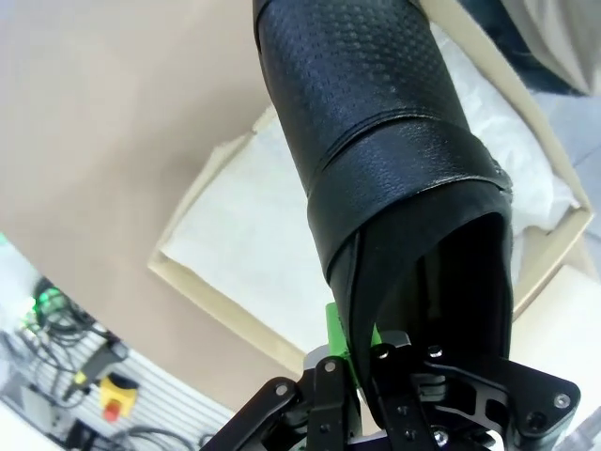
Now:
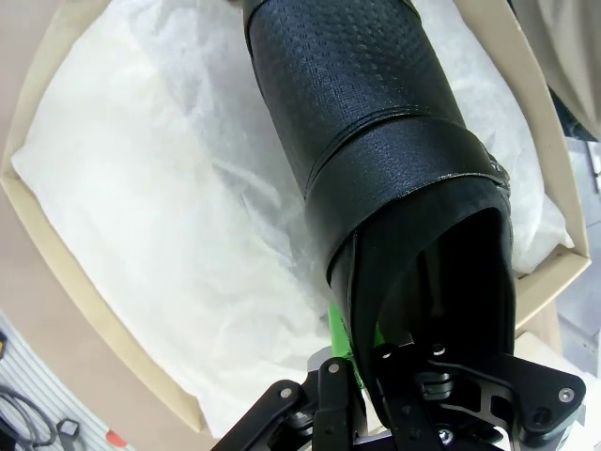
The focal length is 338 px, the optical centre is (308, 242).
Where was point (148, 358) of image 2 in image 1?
hidden
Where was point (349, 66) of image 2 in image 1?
moved
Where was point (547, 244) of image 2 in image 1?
[562, 209]
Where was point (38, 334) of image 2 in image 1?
[222, 397]
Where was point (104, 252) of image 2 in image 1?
[271, 322]
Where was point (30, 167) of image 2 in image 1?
[186, 287]
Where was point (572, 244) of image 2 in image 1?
[578, 205]
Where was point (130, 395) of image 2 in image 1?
hidden
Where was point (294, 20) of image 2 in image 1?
moved
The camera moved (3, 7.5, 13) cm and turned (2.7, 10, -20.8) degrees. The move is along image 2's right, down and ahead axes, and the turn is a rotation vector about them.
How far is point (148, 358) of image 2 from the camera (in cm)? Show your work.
Match in image 1: hidden, so can't triangulate
Depth by eye ≈ 31.3 cm
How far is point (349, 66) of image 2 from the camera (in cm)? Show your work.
Match in image 1: it moved, so can't triangulate
Depth by eye ≈ 10.7 cm
